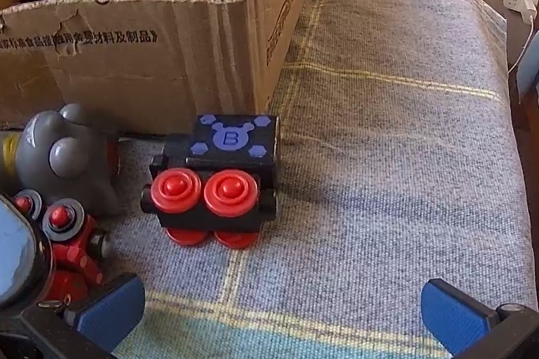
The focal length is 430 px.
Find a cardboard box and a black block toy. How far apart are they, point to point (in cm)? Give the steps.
Cardboard box: at (175, 38), depth ≈ 15.5 cm
Black block toy: at (213, 178), depth ≈ 15.7 cm
Difference in the image plane ≈ 5.6 cm
Depth difference = 15.7 − 15.5 = 0.2 cm
Total distance = √(difference in the image plane² + depth difference²) = √(5.6² + 0.2²) = 5.6 cm
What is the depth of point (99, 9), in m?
0.148
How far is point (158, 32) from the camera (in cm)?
15.4
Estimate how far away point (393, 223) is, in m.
0.177
